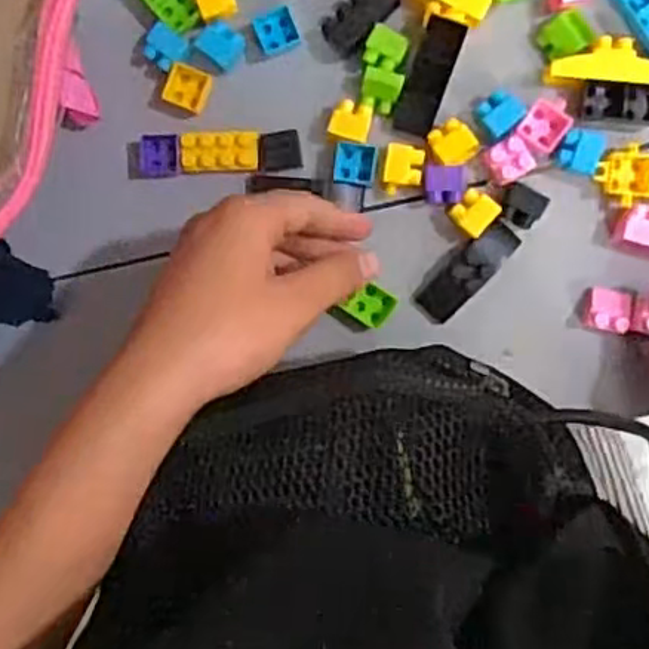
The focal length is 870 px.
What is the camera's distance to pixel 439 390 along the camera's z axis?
317mm

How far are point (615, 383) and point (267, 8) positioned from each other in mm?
265

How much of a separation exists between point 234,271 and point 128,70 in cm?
20.1

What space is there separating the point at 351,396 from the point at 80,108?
0.216 metres

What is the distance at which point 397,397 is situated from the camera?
1.048ft

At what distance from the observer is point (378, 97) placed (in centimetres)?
43.9

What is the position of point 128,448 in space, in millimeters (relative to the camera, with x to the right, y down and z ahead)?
(-65, 41, 287)

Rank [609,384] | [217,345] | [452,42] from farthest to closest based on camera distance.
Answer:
[609,384] → [452,42] → [217,345]

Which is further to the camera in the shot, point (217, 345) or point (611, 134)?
point (611, 134)

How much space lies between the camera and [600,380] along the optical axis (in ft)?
1.512

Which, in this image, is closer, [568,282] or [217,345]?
[217,345]

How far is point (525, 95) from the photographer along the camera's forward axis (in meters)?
0.444

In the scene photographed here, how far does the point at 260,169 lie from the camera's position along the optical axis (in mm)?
443

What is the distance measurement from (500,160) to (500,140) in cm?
1.0

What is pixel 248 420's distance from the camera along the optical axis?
0.321 metres

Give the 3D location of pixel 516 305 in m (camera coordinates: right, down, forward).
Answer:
(0.099, -0.010, 0.454)

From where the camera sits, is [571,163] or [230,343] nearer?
[230,343]

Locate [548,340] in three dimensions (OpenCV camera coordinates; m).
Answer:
(0.117, 0.008, 0.458)

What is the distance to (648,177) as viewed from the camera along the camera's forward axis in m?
0.436

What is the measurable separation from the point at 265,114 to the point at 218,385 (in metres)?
0.194

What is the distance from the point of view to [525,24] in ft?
1.429

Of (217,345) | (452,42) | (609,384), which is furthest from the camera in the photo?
(609,384)

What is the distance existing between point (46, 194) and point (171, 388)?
0.694 feet
